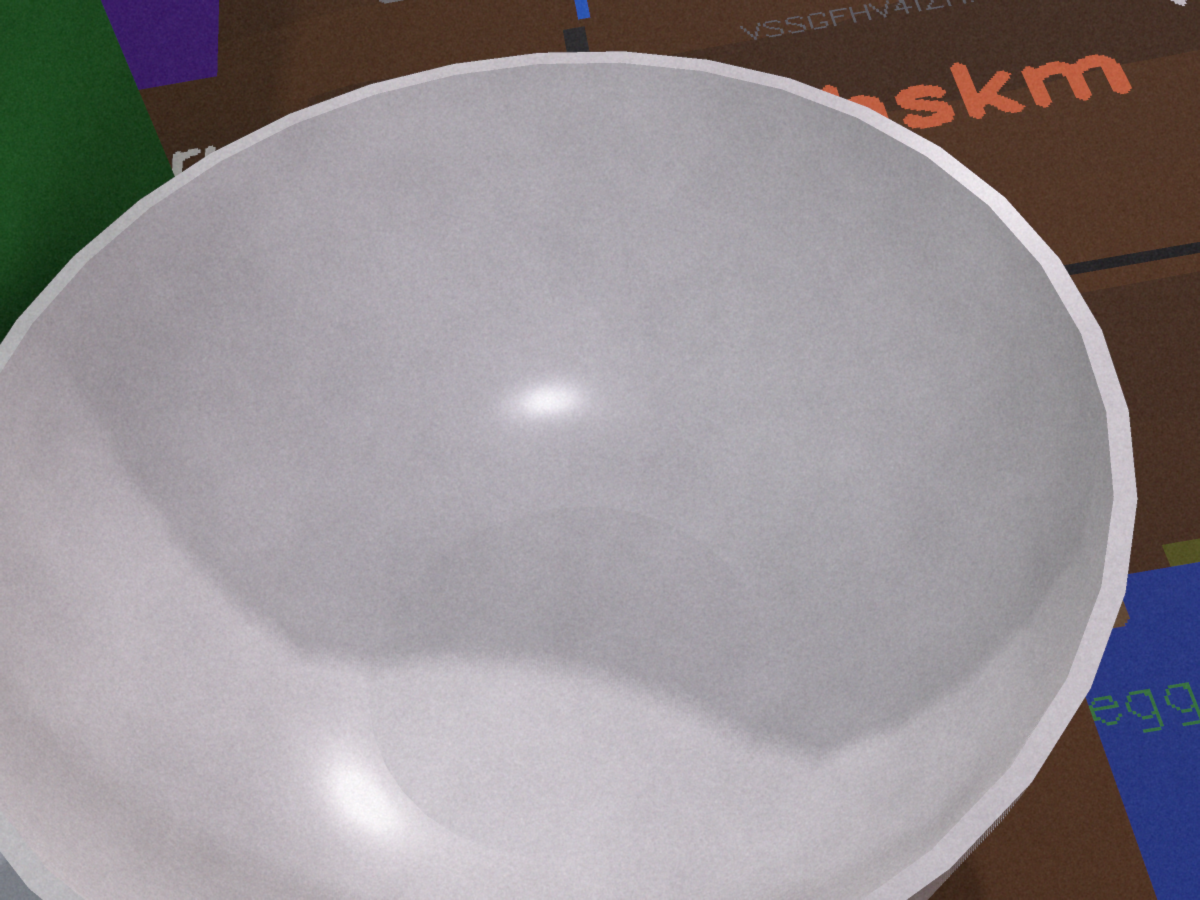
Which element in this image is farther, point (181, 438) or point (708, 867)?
point (181, 438)

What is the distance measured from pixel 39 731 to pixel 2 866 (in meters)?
0.054

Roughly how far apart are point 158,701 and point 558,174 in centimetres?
11.6

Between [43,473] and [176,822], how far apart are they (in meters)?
0.060

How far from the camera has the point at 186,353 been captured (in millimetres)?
291

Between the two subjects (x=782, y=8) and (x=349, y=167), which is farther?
(x=782, y=8)

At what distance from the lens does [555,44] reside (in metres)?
0.401

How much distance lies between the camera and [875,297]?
28.6 centimetres

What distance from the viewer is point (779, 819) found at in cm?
26.4

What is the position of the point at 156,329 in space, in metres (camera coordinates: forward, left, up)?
(0.286, 0.076, 0.021)

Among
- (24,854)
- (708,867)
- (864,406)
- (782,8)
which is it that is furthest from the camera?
(782,8)

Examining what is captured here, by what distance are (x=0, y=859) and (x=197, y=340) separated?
94 millimetres

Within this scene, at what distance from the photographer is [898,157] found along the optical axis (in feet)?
0.886

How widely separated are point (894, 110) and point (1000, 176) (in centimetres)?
3.1

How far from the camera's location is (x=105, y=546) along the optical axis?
0.276m

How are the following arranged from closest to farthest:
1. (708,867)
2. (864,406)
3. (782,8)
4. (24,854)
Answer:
1. (24,854)
2. (708,867)
3. (864,406)
4. (782,8)

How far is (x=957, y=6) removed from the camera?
0.393m

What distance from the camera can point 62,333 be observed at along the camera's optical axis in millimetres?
271

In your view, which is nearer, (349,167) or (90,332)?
(90,332)

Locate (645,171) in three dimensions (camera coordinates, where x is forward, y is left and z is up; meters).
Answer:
(0.300, -0.008, 0.050)

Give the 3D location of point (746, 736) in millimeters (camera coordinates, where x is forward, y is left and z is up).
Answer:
(278, -24, -48)

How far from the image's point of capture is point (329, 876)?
261mm

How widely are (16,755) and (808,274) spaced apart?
15.2 centimetres
